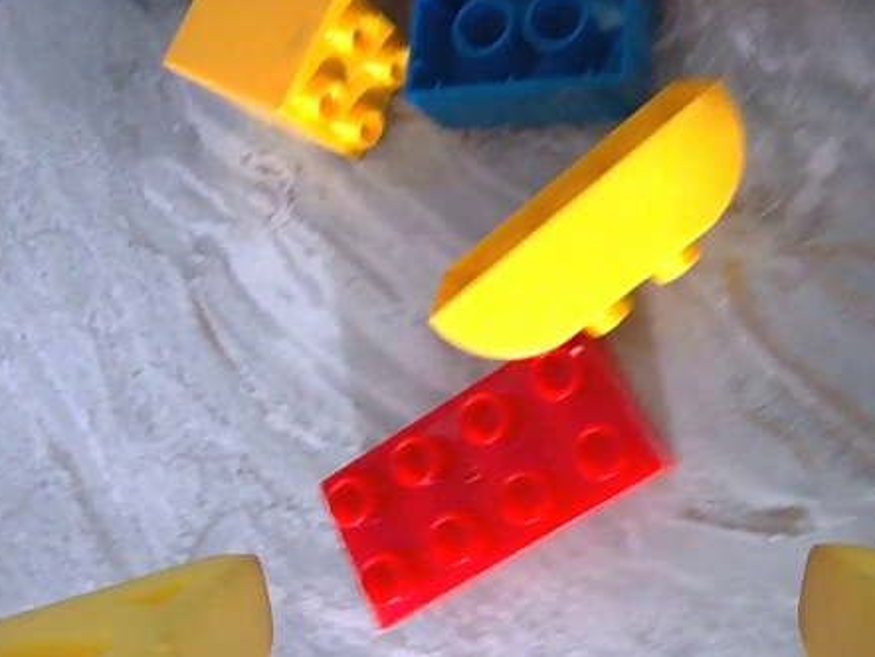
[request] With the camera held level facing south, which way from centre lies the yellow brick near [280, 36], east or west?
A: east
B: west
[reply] A
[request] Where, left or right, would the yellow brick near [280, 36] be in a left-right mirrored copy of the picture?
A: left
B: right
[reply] B
